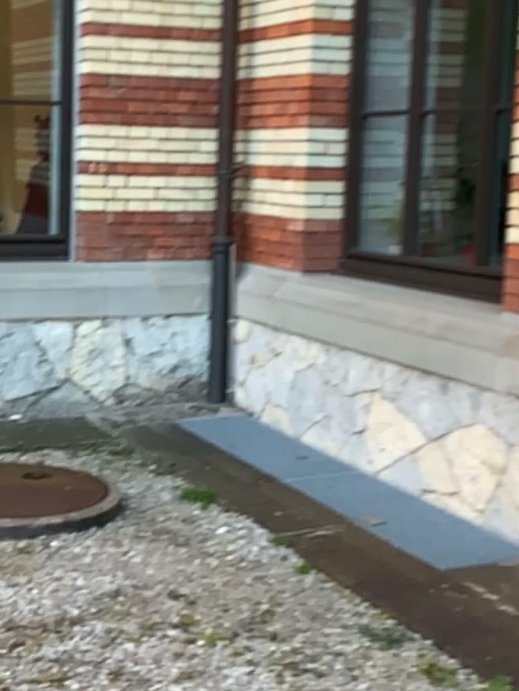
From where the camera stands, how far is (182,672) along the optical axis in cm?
388

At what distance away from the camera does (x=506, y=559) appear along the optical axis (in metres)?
4.89

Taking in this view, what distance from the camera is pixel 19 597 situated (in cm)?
439

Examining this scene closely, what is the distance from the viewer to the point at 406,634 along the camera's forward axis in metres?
4.30
